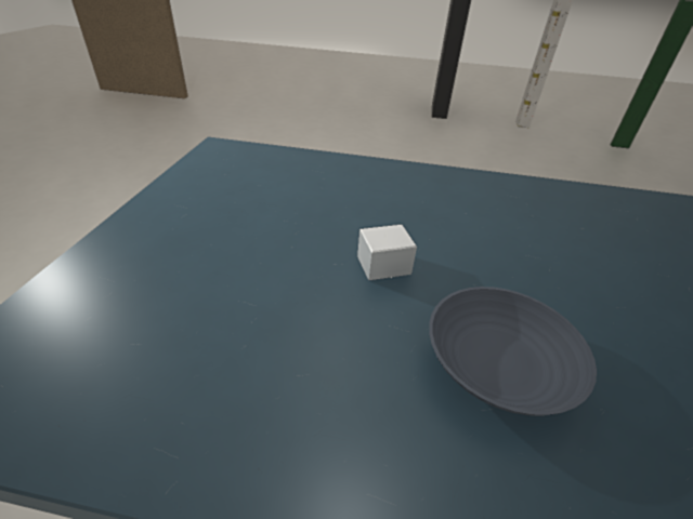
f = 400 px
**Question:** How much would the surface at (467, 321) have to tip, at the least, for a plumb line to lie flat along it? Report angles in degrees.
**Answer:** 59 degrees.

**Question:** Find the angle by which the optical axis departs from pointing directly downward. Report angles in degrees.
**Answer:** 52 degrees.

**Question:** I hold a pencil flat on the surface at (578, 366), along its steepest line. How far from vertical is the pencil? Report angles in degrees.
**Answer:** 37 degrees.

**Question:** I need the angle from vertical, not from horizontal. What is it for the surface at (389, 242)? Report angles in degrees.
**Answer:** 89 degrees.

